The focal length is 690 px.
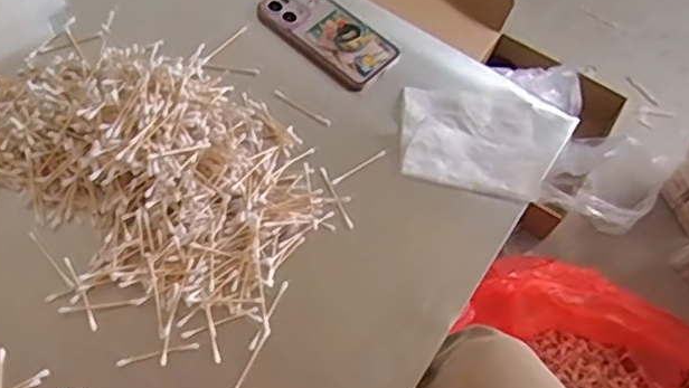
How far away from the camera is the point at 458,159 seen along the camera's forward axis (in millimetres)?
723

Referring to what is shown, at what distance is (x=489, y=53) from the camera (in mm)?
1344

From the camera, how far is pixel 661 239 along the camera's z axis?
4.068 ft

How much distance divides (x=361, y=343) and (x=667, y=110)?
1.015 m

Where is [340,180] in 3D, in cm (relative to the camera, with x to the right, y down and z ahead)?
(-0.5, -1.4, 69.3)

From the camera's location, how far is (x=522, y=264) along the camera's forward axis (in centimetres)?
113.5

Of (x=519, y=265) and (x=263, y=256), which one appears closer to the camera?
(x=263, y=256)

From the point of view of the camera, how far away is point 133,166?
1.945 feet

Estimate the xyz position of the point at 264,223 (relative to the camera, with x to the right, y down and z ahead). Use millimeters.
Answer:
(-73, 26, 623)

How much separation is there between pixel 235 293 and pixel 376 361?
143 mm

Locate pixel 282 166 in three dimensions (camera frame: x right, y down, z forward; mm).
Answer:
(-62, -28, 679)

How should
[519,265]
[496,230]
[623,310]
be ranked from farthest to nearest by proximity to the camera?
[519,265]
[623,310]
[496,230]

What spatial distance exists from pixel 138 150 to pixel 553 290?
0.686 meters

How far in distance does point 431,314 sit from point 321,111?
24.1 centimetres

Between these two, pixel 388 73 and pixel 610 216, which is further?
pixel 610 216

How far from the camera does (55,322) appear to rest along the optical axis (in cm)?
57.7

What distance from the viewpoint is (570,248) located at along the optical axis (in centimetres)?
124.2

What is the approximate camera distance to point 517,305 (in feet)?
3.505

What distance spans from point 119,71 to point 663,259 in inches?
38.22

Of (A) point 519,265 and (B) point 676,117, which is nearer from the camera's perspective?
(A) point 519,265

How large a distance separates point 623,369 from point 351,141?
650 mm

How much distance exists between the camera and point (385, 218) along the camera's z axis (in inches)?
26.94

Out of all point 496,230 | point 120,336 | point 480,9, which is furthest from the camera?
point 480,9
